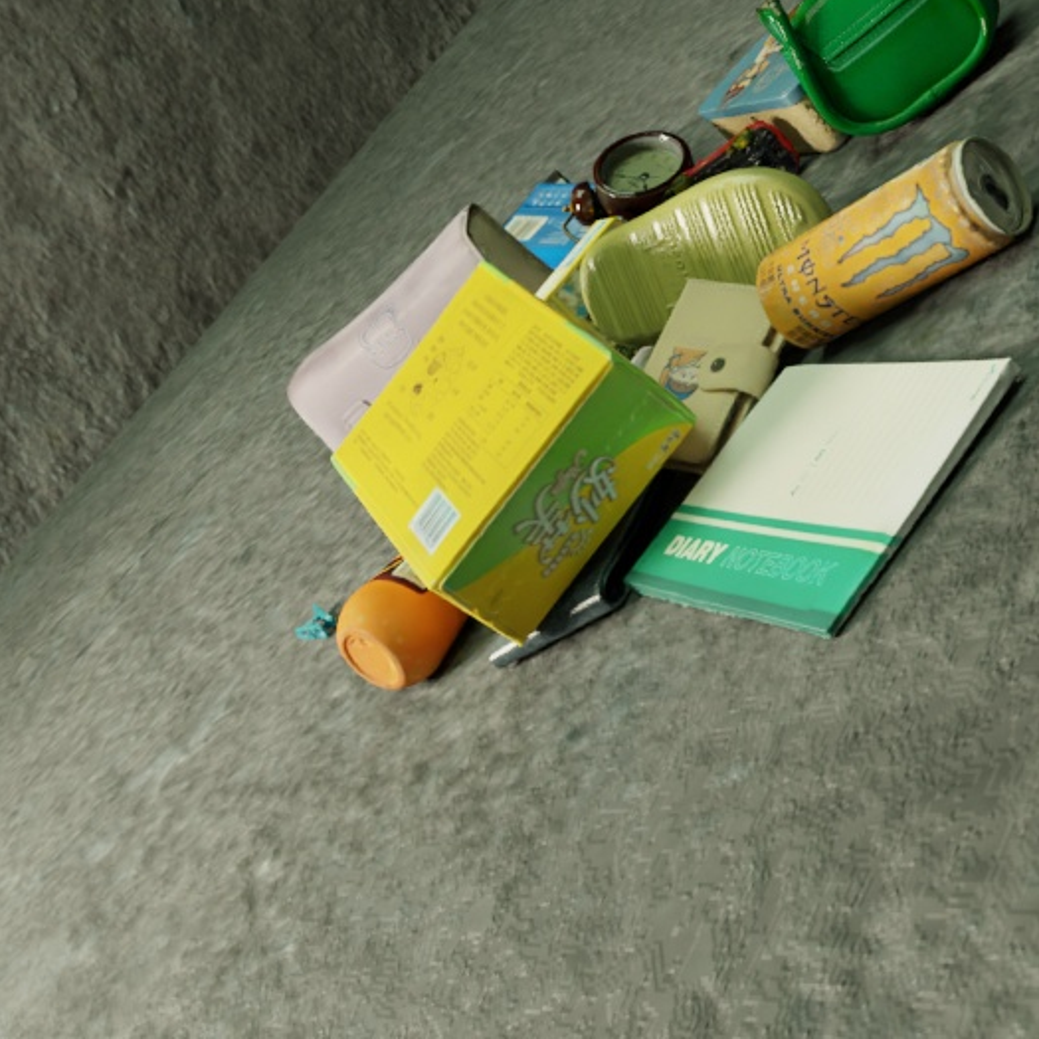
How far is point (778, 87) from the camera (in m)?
1.263
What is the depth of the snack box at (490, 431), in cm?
102.8
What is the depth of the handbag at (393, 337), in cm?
128.8
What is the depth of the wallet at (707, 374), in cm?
101.0
